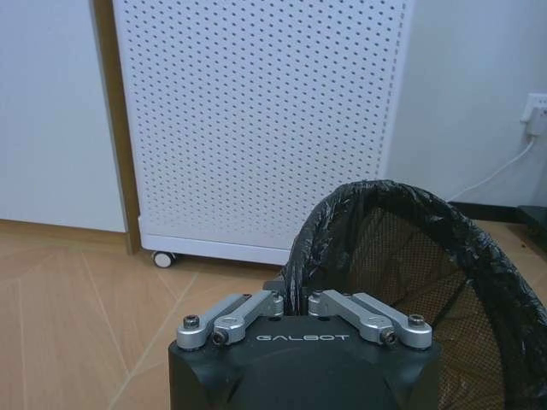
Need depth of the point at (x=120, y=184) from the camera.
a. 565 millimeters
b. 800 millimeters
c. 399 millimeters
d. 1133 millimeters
b
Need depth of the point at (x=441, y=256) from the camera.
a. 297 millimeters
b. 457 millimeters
a
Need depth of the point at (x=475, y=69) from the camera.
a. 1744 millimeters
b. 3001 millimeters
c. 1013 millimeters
c
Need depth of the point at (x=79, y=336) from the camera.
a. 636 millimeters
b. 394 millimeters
a
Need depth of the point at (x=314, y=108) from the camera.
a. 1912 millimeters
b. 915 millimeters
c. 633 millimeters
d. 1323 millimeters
c
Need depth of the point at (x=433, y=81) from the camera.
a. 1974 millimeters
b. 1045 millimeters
b
